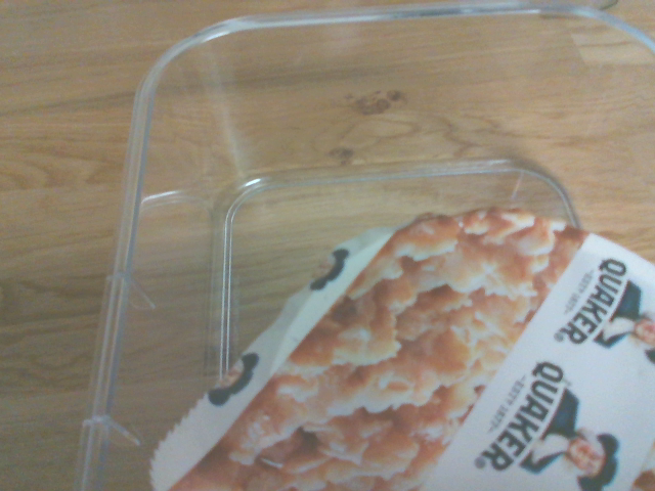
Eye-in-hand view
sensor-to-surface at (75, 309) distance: 9.7 in.
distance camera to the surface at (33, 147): 11.5 in.
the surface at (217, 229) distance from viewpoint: 10.5 in.
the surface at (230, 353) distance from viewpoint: 9.2 in.
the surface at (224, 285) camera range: 9.9 in.
